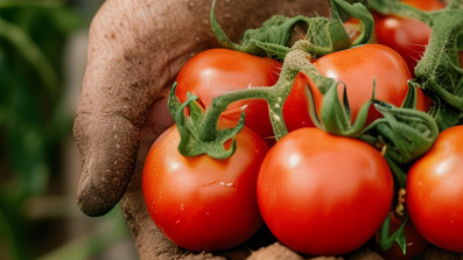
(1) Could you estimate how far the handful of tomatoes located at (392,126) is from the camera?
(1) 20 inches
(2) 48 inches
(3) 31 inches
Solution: 1
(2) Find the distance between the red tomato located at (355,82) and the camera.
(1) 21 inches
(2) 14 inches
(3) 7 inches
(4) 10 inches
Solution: 1
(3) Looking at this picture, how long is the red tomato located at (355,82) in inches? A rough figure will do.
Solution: 2 inches
